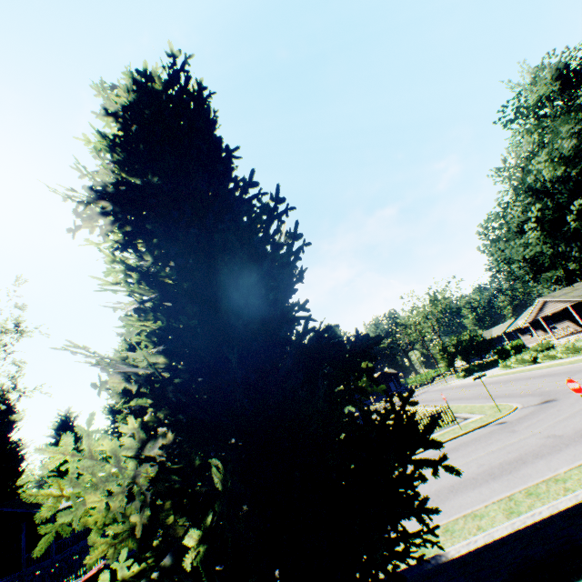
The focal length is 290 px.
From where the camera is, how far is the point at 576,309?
4000 centimetres

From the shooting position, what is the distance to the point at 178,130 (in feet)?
23.6

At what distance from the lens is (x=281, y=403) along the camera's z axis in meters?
4.87

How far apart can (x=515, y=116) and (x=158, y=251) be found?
35.9 meters

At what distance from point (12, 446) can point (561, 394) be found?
181ft

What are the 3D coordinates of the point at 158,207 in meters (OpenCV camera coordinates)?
(-3.22, -2.03, 7.09)

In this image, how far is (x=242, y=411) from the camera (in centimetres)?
625

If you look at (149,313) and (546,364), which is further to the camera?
(546,364)

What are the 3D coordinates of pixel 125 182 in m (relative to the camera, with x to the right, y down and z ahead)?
(-3.66, -2.41, 6.45)

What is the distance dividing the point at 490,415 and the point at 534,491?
39.3ft

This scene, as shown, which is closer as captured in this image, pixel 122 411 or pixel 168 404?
pixel 168 404

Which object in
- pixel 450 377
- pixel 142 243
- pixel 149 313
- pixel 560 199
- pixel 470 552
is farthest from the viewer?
pixel 450 377

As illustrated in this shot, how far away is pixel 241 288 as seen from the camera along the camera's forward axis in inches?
227

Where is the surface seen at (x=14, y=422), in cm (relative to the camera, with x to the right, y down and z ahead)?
(-3530, 1675, 3709)

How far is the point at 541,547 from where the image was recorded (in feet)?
19.5

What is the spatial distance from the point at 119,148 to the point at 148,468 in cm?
824

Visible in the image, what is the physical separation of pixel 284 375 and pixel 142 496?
9.89ft

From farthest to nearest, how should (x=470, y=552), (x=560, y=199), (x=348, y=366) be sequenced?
(x=560, y=199), (x=470, y=552), (x=348, y=366)

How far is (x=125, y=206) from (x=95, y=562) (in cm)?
733

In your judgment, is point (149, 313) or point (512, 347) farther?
point (512, 347)

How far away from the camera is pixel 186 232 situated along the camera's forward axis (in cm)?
607

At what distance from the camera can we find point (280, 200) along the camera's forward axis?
7781 millimetres

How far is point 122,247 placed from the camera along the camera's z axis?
7.41m
